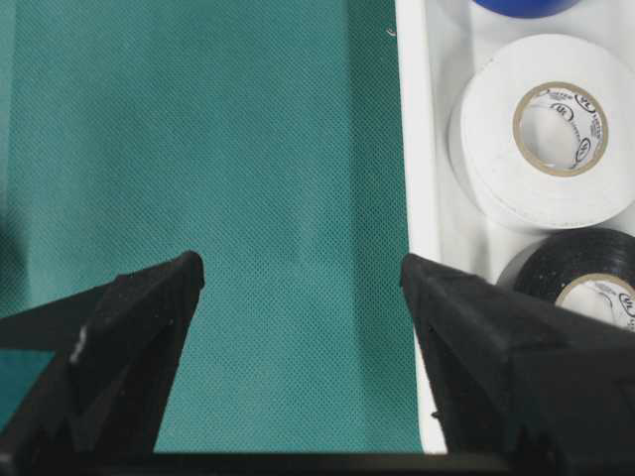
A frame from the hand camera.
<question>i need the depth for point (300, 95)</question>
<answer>approximately 0.258 meters</answer>
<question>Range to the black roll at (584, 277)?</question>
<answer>approximately 0.234 meters</answer>
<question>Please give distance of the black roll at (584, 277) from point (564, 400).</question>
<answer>approximately 0.168 meters</answer>
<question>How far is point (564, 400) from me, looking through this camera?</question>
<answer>approximately 0.081 meters</answer>
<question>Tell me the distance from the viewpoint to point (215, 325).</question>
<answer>approximately 0.242 meters</answer>
